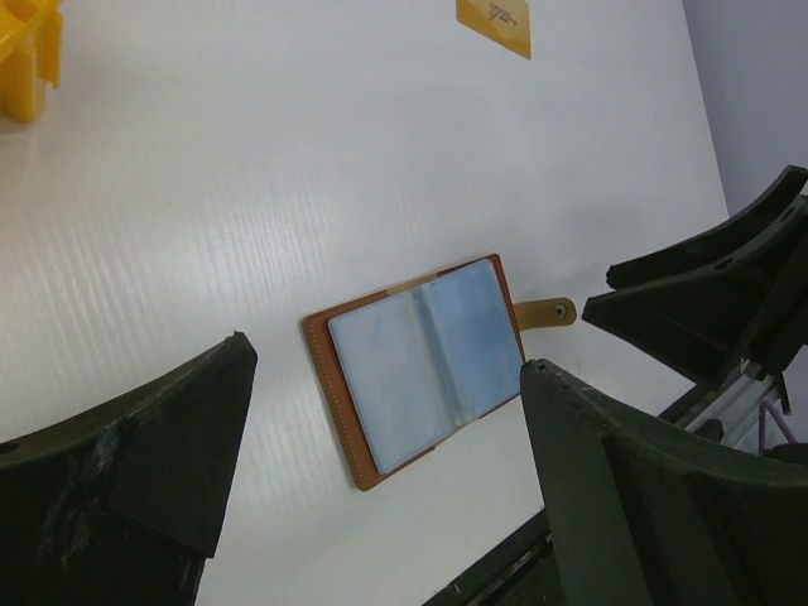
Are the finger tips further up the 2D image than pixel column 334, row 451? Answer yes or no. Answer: yes
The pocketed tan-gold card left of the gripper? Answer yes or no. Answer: no
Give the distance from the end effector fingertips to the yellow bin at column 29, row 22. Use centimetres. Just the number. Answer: 14.9
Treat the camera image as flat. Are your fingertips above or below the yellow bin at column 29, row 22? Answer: below
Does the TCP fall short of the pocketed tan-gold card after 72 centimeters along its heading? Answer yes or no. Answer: no
